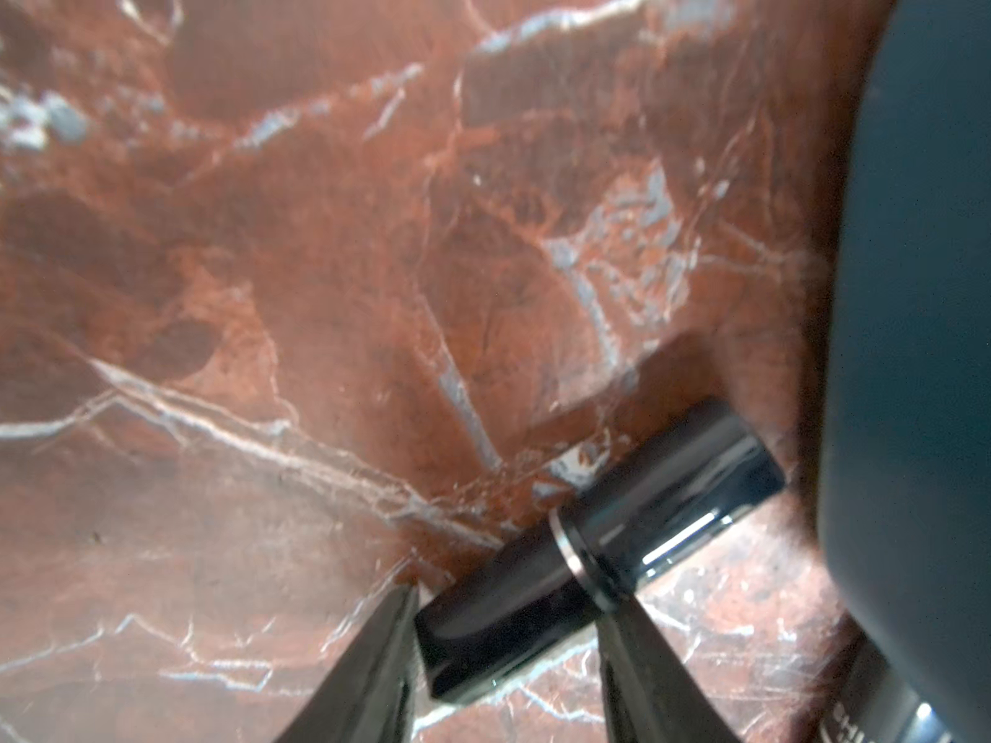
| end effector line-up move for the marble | 0.030m to the left, then 0.071m up |
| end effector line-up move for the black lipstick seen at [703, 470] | 0.036m to the right, then 0.037m up |
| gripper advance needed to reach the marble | 0.010m |
